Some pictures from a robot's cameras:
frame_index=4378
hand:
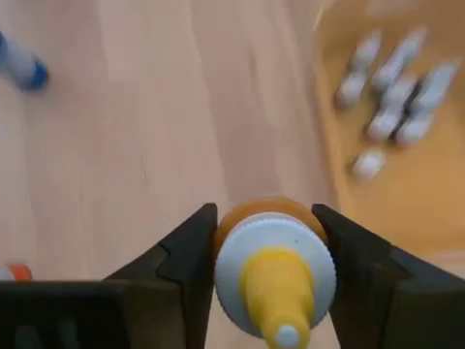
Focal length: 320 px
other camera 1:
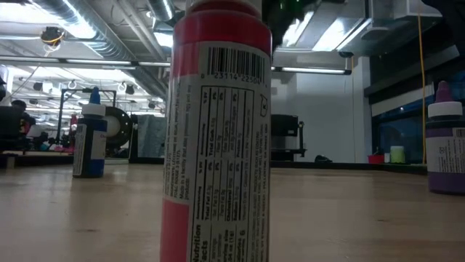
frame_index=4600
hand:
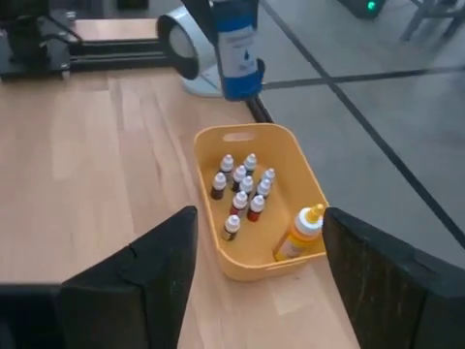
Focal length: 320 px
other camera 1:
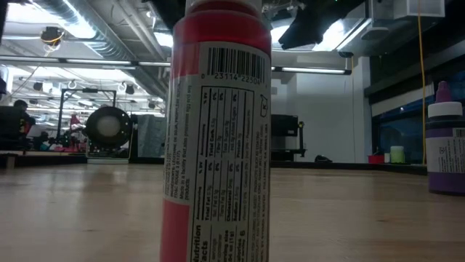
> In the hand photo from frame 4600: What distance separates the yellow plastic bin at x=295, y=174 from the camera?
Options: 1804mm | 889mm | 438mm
438mm
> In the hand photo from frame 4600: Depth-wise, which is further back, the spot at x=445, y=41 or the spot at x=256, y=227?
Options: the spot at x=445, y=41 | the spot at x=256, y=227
the spot at x=445, y=41
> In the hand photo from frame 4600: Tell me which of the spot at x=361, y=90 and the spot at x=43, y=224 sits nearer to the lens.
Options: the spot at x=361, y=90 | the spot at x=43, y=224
the spot at x=43, y=224
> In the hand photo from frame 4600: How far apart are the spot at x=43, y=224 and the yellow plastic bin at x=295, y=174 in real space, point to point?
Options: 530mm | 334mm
334mm
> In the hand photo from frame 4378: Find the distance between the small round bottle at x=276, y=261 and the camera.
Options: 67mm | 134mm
67mm
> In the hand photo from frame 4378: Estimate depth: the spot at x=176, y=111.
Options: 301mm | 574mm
301mm
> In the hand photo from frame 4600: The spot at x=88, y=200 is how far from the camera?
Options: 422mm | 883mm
422mm
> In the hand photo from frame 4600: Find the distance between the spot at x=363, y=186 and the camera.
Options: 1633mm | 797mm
1633mm
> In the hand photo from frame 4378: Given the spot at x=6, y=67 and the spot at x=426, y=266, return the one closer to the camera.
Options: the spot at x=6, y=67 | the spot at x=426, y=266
the spot at x=426, y=266
